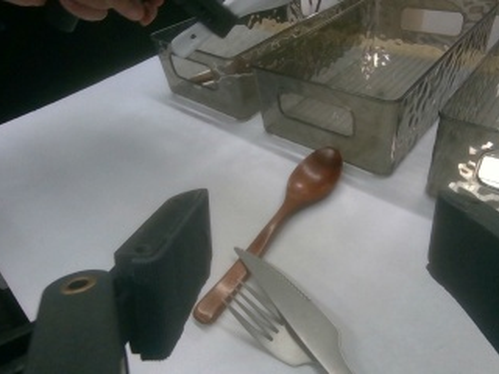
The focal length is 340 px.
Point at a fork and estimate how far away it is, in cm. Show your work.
Pixel: (261, 320)
Endpoints: (257, 340), (281, 318)
Size in the image = √((281 - 257)² + (340 - 318)²) = 33 px
True size ≈ 2.0 cm
Distance = focal length · true size / size in the image = 340 · 2.0 / 33 = 20.6 cm
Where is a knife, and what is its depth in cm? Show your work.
Pixel: (314, 329)
Endpoints: (284, 318), (307, 299)
Size in the image = √((307 - 284)² + (318 - 299)²) = 30 px
True size ≈ 1.8 cm
Distance = focal length · true size / size in the image = 340 · 1.8 / 30 = 20.4 cm
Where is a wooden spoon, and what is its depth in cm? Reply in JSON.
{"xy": [315, 175], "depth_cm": 28.9}
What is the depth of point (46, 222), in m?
0.310
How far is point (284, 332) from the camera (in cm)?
20.9
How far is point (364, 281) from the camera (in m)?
0.232
